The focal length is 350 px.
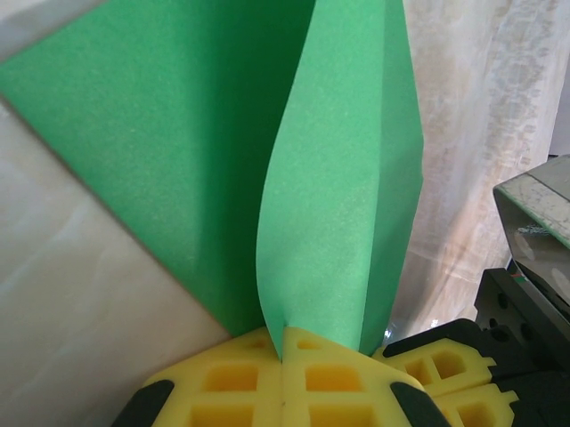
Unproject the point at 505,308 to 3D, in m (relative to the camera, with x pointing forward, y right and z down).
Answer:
(0.130, 0.085, 0.034)

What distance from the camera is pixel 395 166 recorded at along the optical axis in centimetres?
11.5

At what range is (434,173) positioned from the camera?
160mm

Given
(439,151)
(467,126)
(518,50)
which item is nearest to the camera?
(439,151)

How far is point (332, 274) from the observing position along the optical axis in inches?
3.98

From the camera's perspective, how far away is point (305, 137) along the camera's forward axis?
0.079 m

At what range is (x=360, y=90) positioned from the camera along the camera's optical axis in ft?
0.288

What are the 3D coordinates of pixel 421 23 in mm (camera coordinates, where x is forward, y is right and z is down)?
(118, 48, -66)

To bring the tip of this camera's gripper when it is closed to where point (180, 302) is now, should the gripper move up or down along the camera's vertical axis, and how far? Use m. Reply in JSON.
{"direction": "up", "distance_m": 0.017}

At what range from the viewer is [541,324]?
0.117 meters

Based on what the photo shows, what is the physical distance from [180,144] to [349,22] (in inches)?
1.97

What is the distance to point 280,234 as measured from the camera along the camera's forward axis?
8.2cm

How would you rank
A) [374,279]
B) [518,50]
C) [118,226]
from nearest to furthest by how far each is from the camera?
[118,226] < [374,279] < [518,50]

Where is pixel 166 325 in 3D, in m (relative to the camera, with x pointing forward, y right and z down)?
(0.068, -0.022, 0.021)

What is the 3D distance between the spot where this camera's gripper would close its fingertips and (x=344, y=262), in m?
0.030

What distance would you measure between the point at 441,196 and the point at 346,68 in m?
0.116

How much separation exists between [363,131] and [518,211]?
0.159 feet

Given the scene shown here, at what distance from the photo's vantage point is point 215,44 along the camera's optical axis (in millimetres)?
61

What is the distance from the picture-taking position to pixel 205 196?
6.7 cm

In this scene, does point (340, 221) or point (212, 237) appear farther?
point (340, 221)

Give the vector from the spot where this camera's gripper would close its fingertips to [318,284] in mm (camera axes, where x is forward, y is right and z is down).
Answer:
(3, 10, -15)

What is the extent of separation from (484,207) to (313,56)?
23.4cm

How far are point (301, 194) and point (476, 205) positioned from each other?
0.196 m

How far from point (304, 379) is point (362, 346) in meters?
0.076

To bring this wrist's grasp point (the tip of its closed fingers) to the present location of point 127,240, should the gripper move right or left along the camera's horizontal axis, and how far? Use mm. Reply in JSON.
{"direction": "left", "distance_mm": 26}

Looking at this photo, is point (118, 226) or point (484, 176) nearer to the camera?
point (118, 226)

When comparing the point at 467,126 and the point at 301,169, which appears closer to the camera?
the point at 301,169
